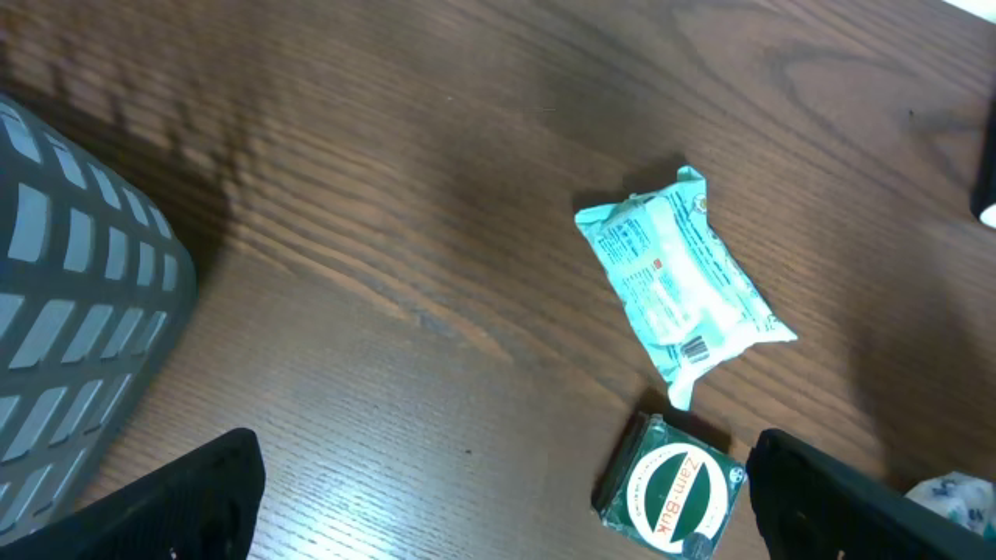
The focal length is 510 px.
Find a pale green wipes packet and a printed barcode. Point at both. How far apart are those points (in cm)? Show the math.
Pale green wipes packet: at (701, 316), depth: about 27.2 cm
Printed barcode: at (693, 349), depth: about 27.3 cm
Offset across the image: about 1.8 cm
Depth offset = 27.3 - 27.2 = 0.1 cm
Distance = sqrt(offset across the image^2 + depth offset^2) = sqrt(1.8^2 + 0.1^2) = 1.8 cm
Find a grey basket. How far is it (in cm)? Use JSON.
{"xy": [98, 288], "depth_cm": 17.9}
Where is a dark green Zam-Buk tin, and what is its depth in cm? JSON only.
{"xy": [665, 495], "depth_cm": 26.7}
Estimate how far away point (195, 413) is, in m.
0.274
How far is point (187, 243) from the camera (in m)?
0.286
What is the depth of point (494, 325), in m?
0.296
